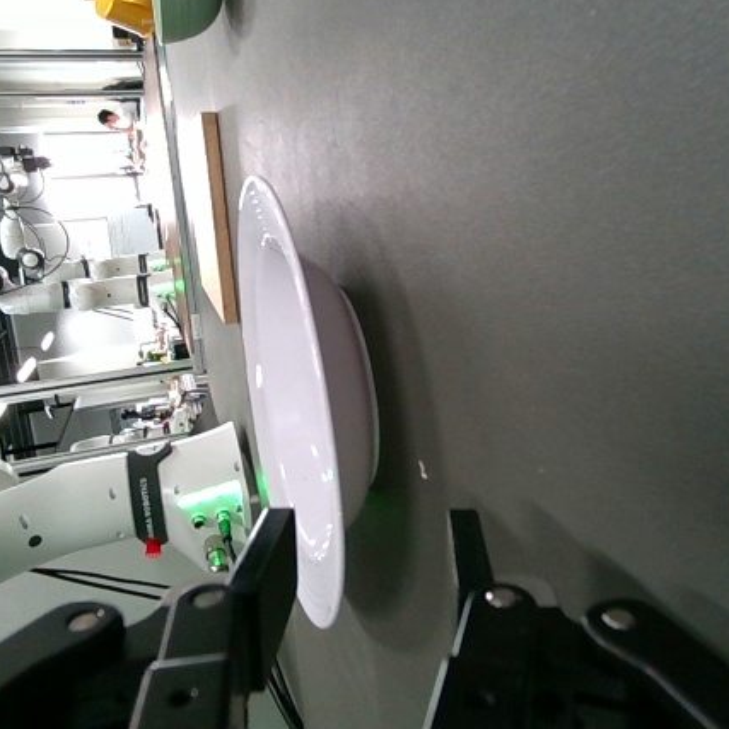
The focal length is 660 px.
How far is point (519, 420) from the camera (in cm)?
17.1
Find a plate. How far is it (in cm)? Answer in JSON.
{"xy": [296, 379], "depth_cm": 37.7}
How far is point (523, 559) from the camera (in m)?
0.178
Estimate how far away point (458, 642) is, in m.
0.102
